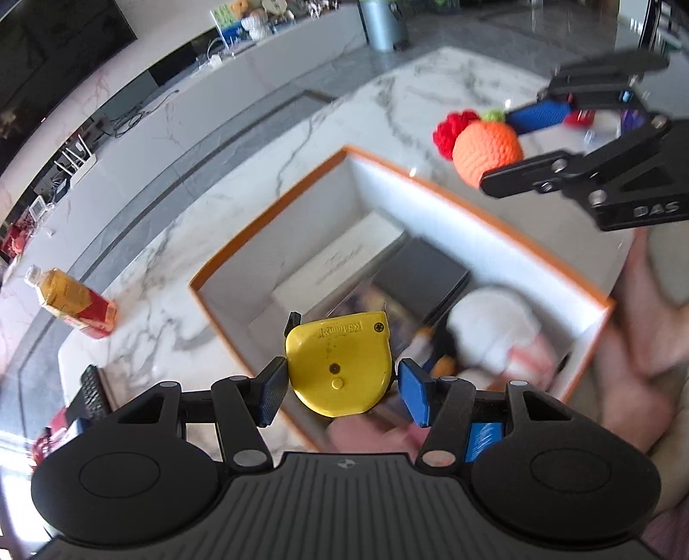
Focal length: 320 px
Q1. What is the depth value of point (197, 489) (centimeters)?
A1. Roughly 4.8 cm from the viewpoint.

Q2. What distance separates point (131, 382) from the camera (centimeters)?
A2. Somewhere near 40.0 cm.

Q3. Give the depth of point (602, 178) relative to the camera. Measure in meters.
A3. I'd estimate 0.104 m.

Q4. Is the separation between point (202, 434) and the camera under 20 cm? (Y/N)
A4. N

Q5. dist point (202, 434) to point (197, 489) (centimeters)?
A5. I'd say 35.4 cm.

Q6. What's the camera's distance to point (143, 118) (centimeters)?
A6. 122.6 cm from the camera.

